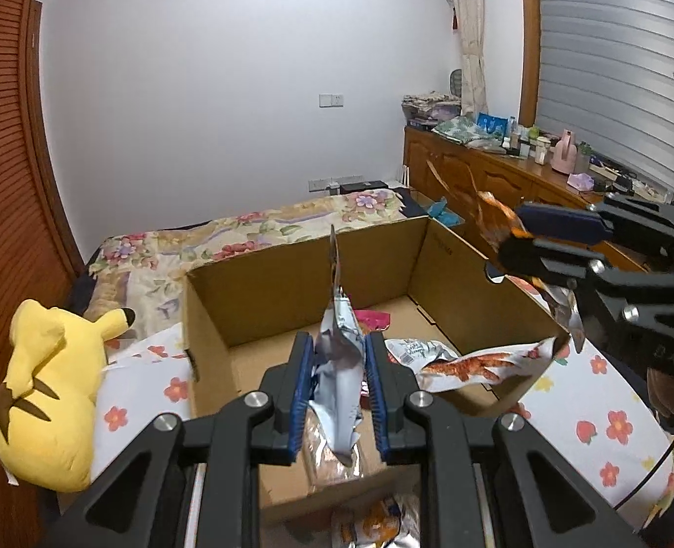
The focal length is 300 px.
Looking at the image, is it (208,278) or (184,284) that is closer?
(184,284)

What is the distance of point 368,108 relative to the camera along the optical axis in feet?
6.132

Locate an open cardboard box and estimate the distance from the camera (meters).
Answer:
[442, 310], 0.376 meters

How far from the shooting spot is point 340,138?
193.3cm

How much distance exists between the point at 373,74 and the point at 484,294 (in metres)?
1.975

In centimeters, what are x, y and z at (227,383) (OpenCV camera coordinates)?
(-11.3, 11.4, 28.3)

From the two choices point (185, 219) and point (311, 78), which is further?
point (185, 219)

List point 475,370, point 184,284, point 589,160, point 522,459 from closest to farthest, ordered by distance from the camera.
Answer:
1. point 522,459
2. point 475,370
3. point 184,284
4. point 589,160

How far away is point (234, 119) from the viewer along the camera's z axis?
5.266 feet

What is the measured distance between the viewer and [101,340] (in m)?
0.498

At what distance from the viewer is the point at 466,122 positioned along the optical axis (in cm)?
165.4

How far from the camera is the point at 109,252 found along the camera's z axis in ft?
3.159

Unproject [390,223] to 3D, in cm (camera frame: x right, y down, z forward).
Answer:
(6.4, -6.1, 35.5)

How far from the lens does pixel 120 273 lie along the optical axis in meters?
0.866

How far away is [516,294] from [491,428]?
0.241 m

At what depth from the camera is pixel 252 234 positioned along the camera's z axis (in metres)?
1.154

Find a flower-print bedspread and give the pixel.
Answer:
(604,409)

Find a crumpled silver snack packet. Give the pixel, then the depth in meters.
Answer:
[338,370], 0.105 meters

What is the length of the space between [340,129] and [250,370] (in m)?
1.914

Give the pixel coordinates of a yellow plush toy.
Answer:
(43, 394)

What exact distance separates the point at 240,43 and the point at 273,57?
229mm
